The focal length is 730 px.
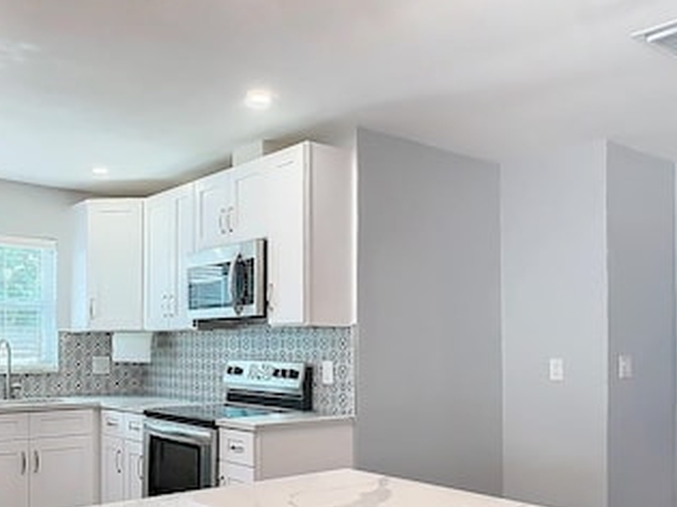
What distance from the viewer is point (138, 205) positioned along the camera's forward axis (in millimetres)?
4947

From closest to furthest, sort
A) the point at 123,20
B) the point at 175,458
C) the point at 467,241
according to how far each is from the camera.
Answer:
the point at 123,20 < the point at 175,458 < the point at 467,241

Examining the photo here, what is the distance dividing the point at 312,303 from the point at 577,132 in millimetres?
1689

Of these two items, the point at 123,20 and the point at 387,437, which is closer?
the point at 123,20

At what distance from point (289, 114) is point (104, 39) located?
1105mm

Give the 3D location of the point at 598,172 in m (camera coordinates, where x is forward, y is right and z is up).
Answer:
(4.26, 1.41, 0.42)

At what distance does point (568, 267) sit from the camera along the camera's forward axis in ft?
14.2

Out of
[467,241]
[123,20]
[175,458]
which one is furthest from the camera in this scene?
[467,241]

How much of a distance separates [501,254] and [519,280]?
195 mm

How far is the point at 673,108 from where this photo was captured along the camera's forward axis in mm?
3704

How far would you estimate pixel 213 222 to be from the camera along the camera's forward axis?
4233 mm

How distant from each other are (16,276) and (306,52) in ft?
10.2

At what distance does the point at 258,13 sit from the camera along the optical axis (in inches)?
100

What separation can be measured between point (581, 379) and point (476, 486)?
857 mm

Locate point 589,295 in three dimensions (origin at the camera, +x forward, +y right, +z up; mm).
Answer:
(4214, 1388, -252)

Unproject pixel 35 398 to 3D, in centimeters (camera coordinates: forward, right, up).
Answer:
(481, -209, -99)

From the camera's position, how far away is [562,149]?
14.5ft

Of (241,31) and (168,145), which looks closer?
(241,31)

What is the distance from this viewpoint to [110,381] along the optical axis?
5278 millimetres

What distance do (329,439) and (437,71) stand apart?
5.72 ft

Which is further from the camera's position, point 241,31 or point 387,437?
point 387,437

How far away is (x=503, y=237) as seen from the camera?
4.65m

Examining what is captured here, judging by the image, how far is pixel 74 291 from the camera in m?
5.07
